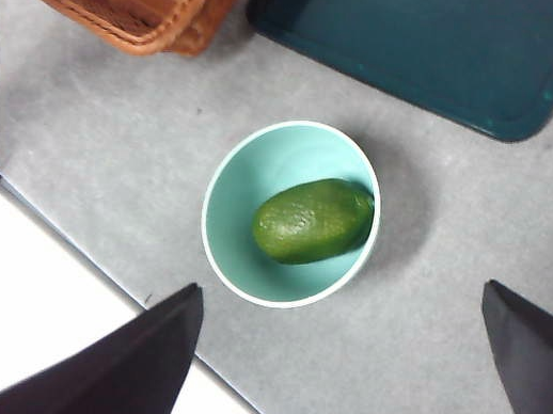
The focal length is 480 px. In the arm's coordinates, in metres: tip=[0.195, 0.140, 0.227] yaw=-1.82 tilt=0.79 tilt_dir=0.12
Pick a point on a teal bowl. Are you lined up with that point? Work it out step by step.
Teal bowl: at (289, 154)
Going straight down, the gripper lands at: (451, 337)
Gap right in the picture ≈ -0.102 m
Gap up in the picture ≈ 0.125 m
Picture right, in the arm's axes = (cos(yaw), sin(yaw)) = (cos(-1.82), sin(-1.82)) = (-0.247, -0.969)
Picture up, in the arm's axes = (-sin(yaw), cos(yaw)) = (0.969, -0.247)
Move = gap right · picture right + gap up · picture up = -0.102 · (-0.247, -0.969) + 0.125 · (0.969, -0.247) = (0.146, 0.068) m
Goal = tip + move = (0.195, 0.140) + (0.146, 0.068) = (0.341, 0.208) m
Distance to move = √(0.146² + 0.068²) = 0.161 m
Lined up (within 0.02 m)? 0.161 ≥ 0.02, so no
